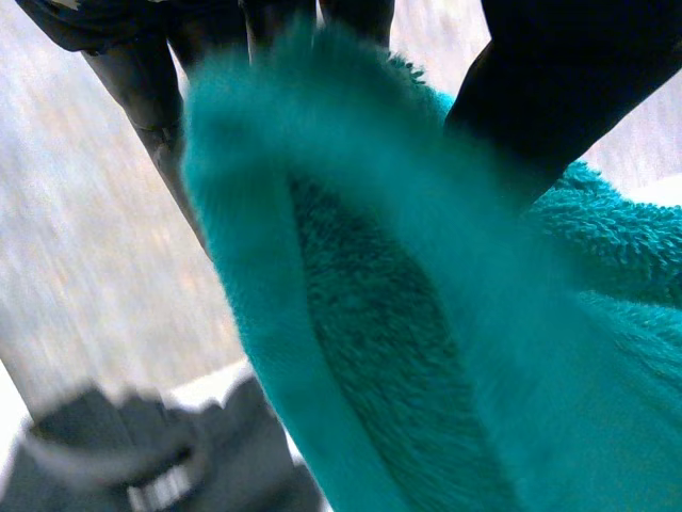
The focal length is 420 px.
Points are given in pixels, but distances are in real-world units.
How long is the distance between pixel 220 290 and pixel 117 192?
0.194m

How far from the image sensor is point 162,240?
1.944 ft

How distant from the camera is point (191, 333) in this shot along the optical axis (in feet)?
2.027

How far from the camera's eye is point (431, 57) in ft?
2.204

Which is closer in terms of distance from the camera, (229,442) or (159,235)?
(229,442)

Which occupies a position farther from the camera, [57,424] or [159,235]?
[159,235]

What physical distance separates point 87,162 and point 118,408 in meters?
0.328

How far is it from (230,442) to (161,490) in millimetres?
77

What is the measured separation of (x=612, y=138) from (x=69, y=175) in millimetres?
913

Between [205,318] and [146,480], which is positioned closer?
[146,480]

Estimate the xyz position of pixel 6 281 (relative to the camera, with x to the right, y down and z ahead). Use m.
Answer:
(-0.442, 0.028, 0.547)

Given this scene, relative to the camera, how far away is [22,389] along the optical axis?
1.849 feet

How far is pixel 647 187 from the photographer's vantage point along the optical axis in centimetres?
82.4

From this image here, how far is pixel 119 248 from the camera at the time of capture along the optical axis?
1.899 ft

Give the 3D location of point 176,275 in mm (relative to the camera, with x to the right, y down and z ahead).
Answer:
(-239, 23, 603)

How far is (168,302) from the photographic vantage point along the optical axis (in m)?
0.604

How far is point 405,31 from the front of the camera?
656 mm

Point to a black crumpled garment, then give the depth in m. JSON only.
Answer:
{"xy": [160, 459], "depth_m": 0.322}
